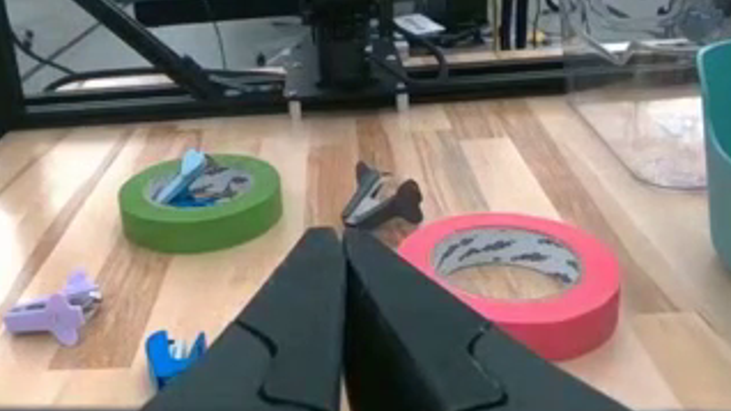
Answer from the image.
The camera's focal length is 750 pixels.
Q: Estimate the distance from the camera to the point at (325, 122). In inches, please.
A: 28.5 inches
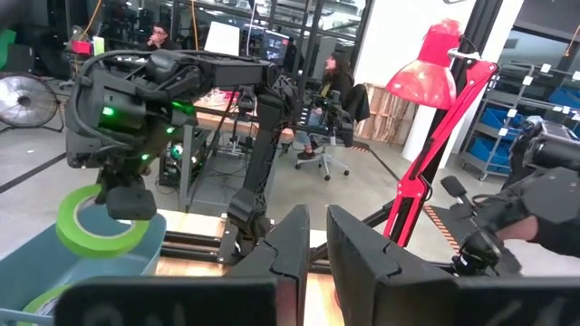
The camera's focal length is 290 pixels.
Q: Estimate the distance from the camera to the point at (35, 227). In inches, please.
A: 70.8 inches
